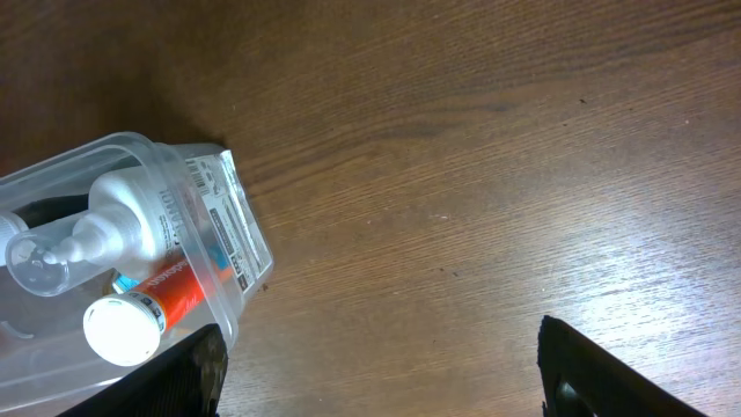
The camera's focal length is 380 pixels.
How far does the hand have to reach forward to get level with the white squeeze tube in inches?
3.5 inches
How far must the arm move sideways so the gripper is aligned with the container located at <54, 372> in inches?
Left: 12.2 inches
left or right of the jaws: the white squeeze tube
Left
In the approach direction, what's the distance between the fingertips and the container located at <54, 372> in inches?
7.6 inches
How far above or below the gripper's pointing line is the container located at <54, 372> in the wrist camera image in inches?
Down: 9.0 inches
